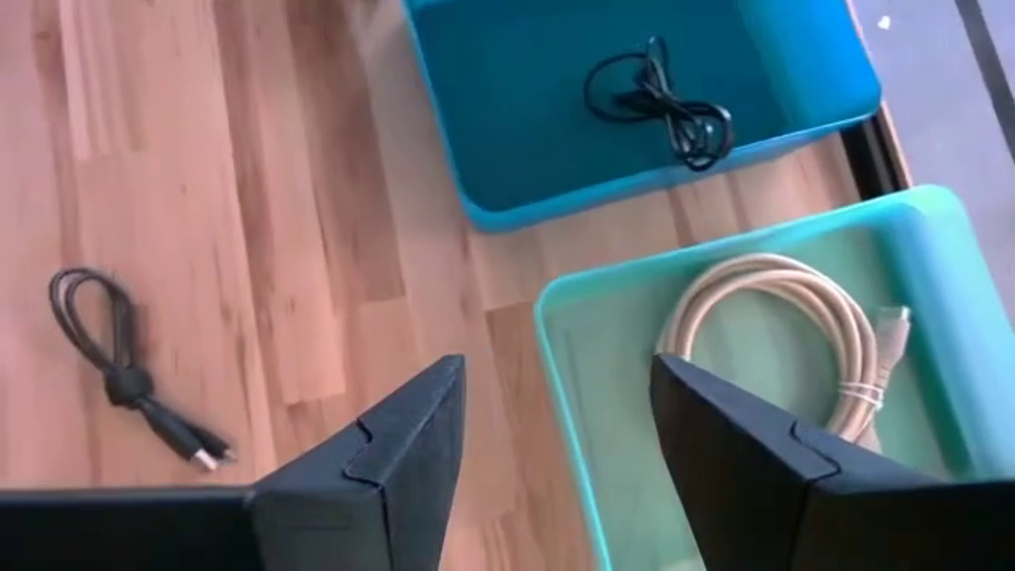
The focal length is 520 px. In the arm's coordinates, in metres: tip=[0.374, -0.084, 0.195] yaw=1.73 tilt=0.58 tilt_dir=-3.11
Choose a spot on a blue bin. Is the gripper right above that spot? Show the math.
Blue bin: at (633, 95)
Going straight down, the gripper lands at: (506, 390)
Offset right in the image: about 0.080 m
Offset up in the image: about 0.187 m
Image right, in the arm's axes = (cos(yaw), sin(yaw)) = (cos(1.73), sin(1.73)) = (-0.159, 0.987)
Image up, in the arm's axes = (-sin(yaw), cos(yaw)) = (-0.987, -0.159)
Move = offset right * image right + offset up * image up = 0.080 * (-0.159, 0.987) + 0.187 * (-0.987, -0.159) = (-0.197, 0.049) m
Target = tip + move = (0.374, -0.084) + (-0.197, 0.049) = (0.177, -0.035) m
Length of the move = sqrt((-0.197)^2 + 0.049^2) = 0.203 m
Lined up (within 0.02 m)? 0.203 >= 0.02, so no
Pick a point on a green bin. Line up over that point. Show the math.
Green bin: at (936, 272)
Going straight down, the gripper lands at: (506, 390)
Offset right in the image: about 0.257 m
Offset up in the image: about 0.070 m
Image right, in the arm's axes = (cos(yaw), sin(yaw)) = (cos(1.73), sin(1.73)) = (-0.159, 0.987)
Image up, in the arm's axes = (-sin(yaw), cos(yaw)) = (-0.987, -0.159)
Move = offset right * image right + offset up * image up = 0.257 * (-0.159, 0.987) + 0.070 * (-0.987, -0.159) = (-0.110, 0.243) m
Target = tip + move = (0.374, -0.084) + (-0.110, 0.243) = (0.264, 0.159) m
Length of the move = sqrt((-0.110)^2 + 0.243^2) = 0.267 m
Already lined up (within 0.02 m)? 0.267 >= 0.02, so no
